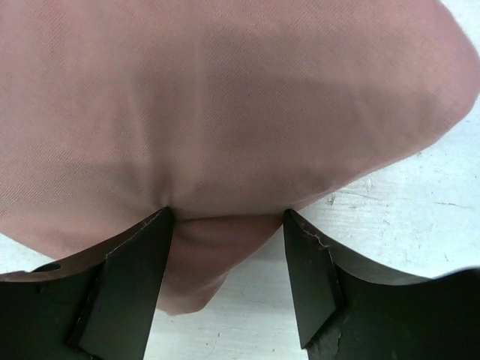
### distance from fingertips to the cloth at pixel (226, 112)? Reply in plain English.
The distance separating the cloth at pixel (226, 112) from the fingertips is 5.4 cm.

